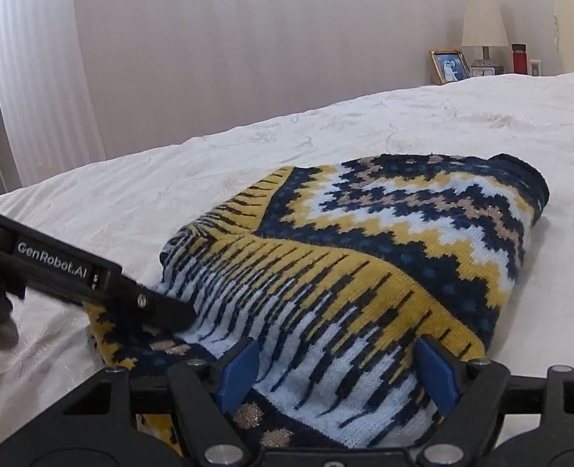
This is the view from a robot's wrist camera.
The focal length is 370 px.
<question>Would you say the red bottle seen at [520, 57] or the point at [130, 184] is farther from the camera?</question>
<answer>the red bottle seen at [520, 57]</answer>
<question>What's the distance to the white curtain seen at [231, 31] from the camera position, in mm?</question>
<answer>about 1170 mm</answer>
<question>How far is the red bottle seen at [520, 57] located from the lamp seen at [483, 29], in mm?</question>
<answer>about 197 mm</answer>
<question>what depth is the lamp seen at [483, 29] at
In mm, please.</question>
<answer>about 1184 mm</answer>
